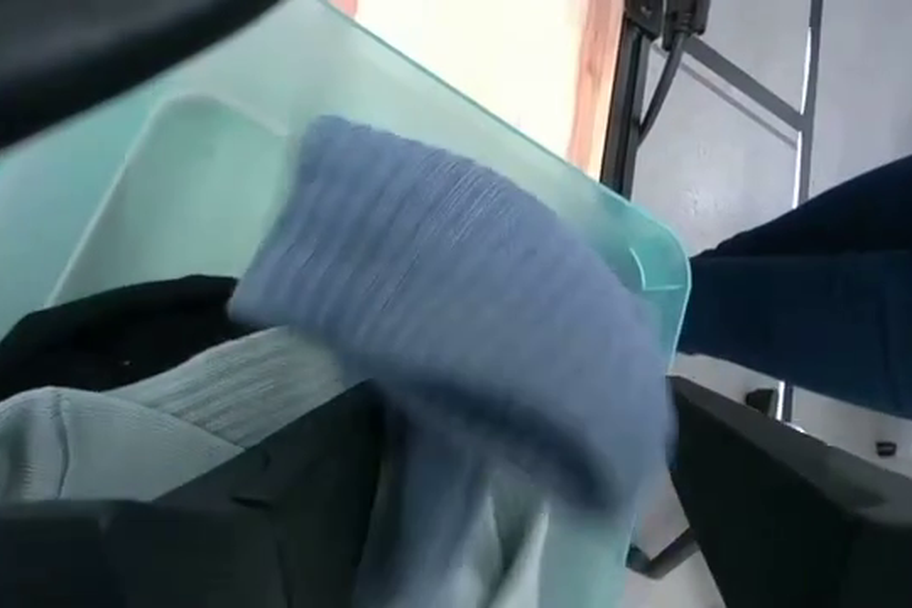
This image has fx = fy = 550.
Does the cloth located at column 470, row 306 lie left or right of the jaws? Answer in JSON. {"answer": "left"}
